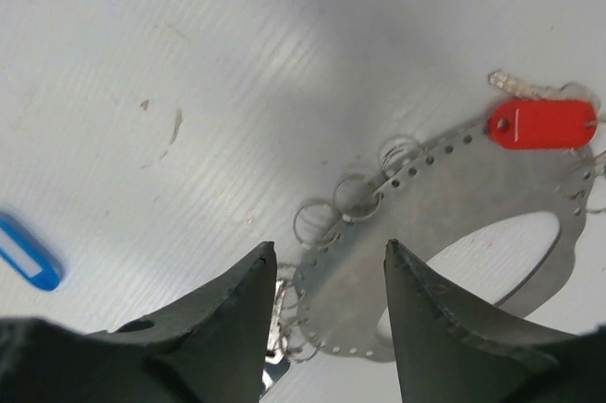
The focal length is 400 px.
(1) If a horizontal line swept up the image from its bottom edge, which would it touch first, the blue tag near x=20, y=251 or the red tag near x=532, y=124?
Solution: The blue tag
(2) Which way, left or right, should you tell someone standing behind the camera and facing the same way to turn so the red tag near x=532, y=124 is straight ahead?
Solution: Right
(3) Does the left side of the frame lie nearer to the red tag near x=532, y=124 than the right side does?
Solution: No
(4) For someone facing the lens head-on, which arm, right or left, would have to reach across their body to touch the blue tag near x=20, y=251?
Solution: Left
(5) Suppose you tipped the photo onto its side so its top edge faced right. Which of the red tag near x=532, y=124 or the blue tag near x=20, y=251 would sit nearer the left edge?
Solution: The blue tag
